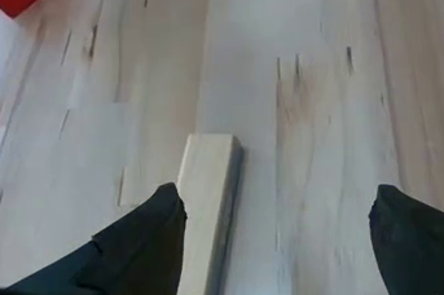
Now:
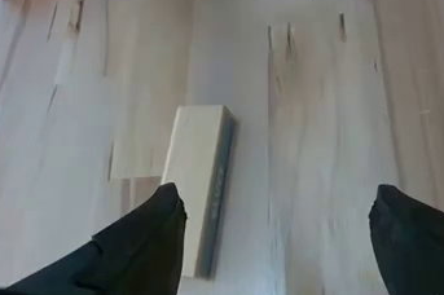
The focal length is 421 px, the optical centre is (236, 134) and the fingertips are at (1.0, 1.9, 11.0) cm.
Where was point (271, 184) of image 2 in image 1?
[278, 212]
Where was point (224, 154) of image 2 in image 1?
[233, 182]
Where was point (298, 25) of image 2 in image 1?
[306, 57]
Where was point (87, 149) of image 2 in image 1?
[98, 173]
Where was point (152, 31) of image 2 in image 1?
[163, 61]
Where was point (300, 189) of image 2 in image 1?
[308, 218]
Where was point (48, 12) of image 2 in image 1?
[62, 37]
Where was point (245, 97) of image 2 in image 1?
[254, 126]
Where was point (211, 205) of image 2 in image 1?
[219, 233]
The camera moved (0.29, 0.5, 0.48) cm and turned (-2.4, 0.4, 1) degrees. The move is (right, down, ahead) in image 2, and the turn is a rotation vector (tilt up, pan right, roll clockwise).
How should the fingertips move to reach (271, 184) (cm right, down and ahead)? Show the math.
Match in image 1: (278, 212)
Lens distortion: small
With the camera's turn undone = (278, 212) rotated by (2.4, -0.4, -1) degrees = (276, 193)
Parallax in y = 193 - 184 = 9 px, too small to triangulate
Depth by eye ≈ 18.5 cm
Right of the camera = (x - centre x) * depth / focal length = (271 - 236) * 18.5 / 421 = 1.5 cm
Down from the camera = (y - centre y) * depth / focal length = (184 - 134) * 18.5 / 421 = 2.2 cm
From the fingertips = (right, down, depth) - fingertips = (1.5, 2.2, 18.5) - (1.0, 1.9, 11.0) = (0.5, 0.3, 7.5) cm
Between the fingers? no
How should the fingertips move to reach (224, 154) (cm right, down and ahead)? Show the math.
Match in image 1: (233, 182)
Lens distortion: small
With the camera's turn undone = (233, 182) rotated by (2.4, -0.4, -1) degrees = (231, 164)
Parallax in y = 164 - 154 = 10 px
Pixels from centre = 164 - 134 = 30 px
Depth = (focal length * move down - pixels from centre * move ahead) / parallax = (421 * 0.5 - 30 * 0.48) / 10 = (210.5 - 14.4) / 10 = 196.1 / 10 = 19.6 cm
Right of the camera = (x - centre x) * depth / focal length = (224 - 236) * 19.6 / 421 = -0.6 cm
Down from the camera = (y - centre y) * depth / focal length = (154 - 134) * 19.6 / 421 = 0.9 cm
From the fingertips = (right, down, depth) - fingertips = (-0.6, 0.9, 19.6) - (1.0, 1.9, 11.0) = (-1.6, -1.0, 8.6) cm
Between the fingers? no
